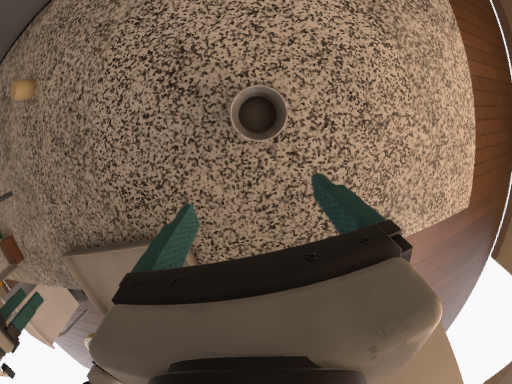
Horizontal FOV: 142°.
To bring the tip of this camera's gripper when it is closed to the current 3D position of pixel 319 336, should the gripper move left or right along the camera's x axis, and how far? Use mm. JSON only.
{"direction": "right", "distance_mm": 17}

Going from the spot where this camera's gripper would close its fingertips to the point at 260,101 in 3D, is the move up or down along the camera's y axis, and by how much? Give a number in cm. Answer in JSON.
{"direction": "up", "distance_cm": 15.1}

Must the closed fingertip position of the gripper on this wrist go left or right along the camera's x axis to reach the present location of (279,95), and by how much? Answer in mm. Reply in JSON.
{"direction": "right", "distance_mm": 31}

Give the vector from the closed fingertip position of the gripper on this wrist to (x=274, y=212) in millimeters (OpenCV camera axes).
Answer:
(37, 29, 195)

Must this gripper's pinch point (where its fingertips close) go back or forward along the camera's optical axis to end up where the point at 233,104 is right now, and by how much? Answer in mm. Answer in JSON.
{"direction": "forward", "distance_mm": 50}

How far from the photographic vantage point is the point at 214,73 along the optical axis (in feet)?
0.97

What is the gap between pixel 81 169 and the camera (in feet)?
1.12

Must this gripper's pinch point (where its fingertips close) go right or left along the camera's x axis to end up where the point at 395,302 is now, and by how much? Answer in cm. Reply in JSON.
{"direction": "right", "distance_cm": 3.7}

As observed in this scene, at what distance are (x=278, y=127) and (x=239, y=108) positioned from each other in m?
0.09

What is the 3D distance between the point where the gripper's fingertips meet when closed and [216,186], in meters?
0.19

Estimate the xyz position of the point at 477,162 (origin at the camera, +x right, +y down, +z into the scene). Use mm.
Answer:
(2108, -281, 1131)

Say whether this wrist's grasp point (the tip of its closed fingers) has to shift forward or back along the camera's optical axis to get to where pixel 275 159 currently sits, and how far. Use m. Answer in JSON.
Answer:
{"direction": "forward", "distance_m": 0.161}

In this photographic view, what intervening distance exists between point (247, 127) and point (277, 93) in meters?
0.10

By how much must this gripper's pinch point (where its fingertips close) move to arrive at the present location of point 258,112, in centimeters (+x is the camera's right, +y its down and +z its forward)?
(0.6, -13.4, 12.5)

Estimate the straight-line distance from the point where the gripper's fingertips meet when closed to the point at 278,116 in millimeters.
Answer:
165

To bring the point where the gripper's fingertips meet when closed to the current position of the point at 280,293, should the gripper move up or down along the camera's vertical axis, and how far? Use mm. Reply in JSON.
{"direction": "down", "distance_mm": 21}

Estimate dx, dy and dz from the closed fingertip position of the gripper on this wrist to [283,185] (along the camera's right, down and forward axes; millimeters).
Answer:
(51, -20, 177)

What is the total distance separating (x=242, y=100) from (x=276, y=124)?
2.44 inches

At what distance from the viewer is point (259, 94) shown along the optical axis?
0.932 feet

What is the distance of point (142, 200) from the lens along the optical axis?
36.8cm
